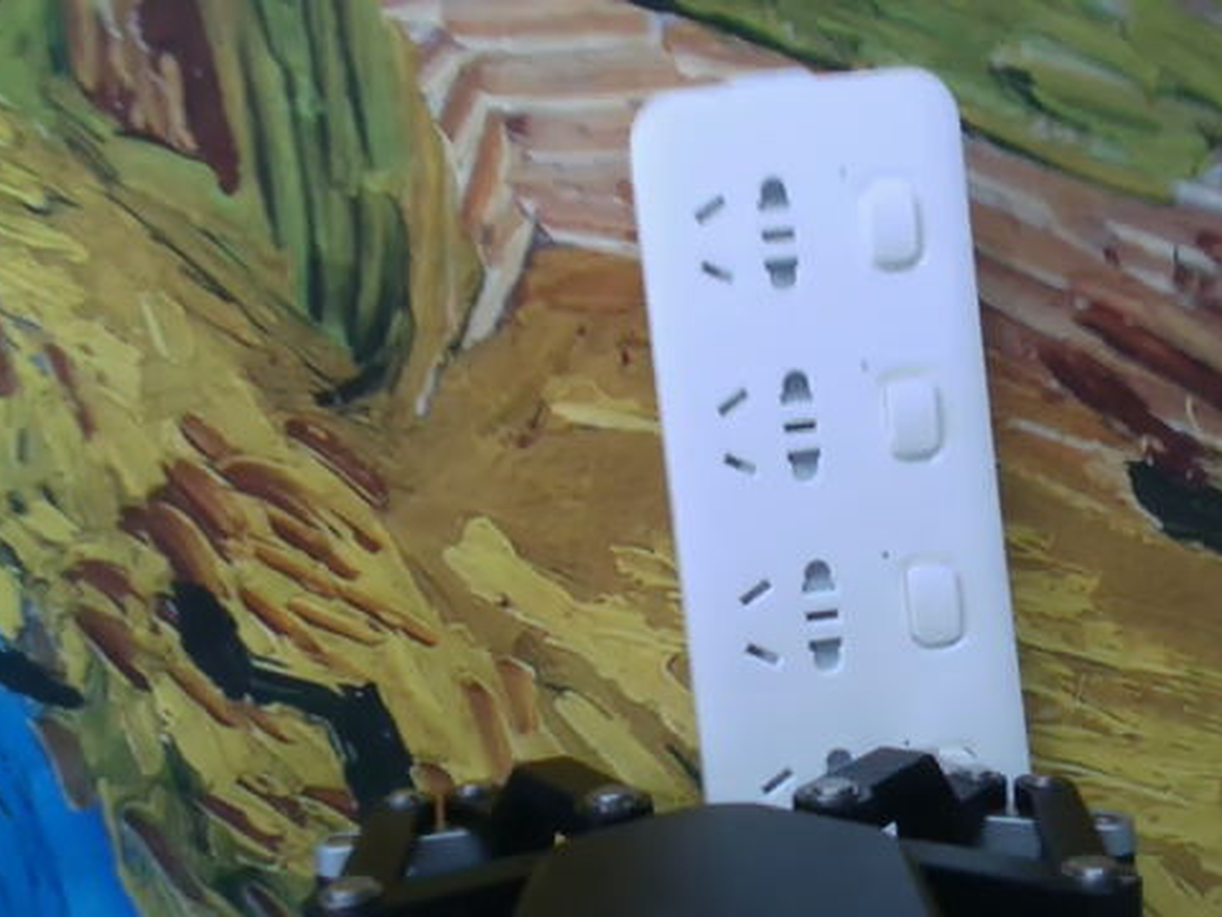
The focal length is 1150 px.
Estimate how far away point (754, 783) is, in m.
0.248
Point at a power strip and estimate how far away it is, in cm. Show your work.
Position in the image: (800, 179)
Edge pixels: (666, 451), (990, 415)
Size in pixels = √((990 − 666)² + (451 − 415)²) = 326 px
True size ≈ 7.1 cm
Distance from the camera = focal length × true size / size in pixels = 1150 × 7.1 / 326 = 25.0 cm
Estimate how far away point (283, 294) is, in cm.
26.6
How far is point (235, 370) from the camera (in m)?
0.265
